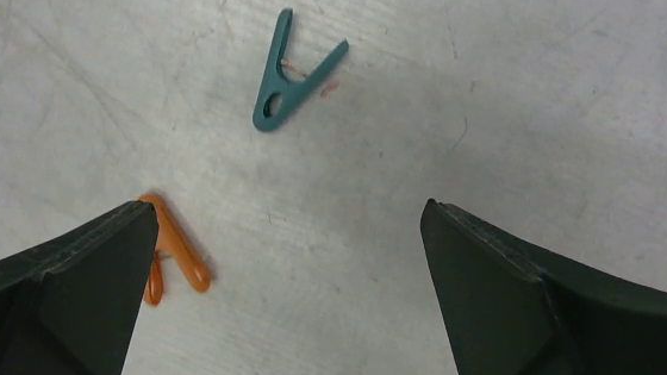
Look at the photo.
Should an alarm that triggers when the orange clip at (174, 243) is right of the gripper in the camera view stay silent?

yes

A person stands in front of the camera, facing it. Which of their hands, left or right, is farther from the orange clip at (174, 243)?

left

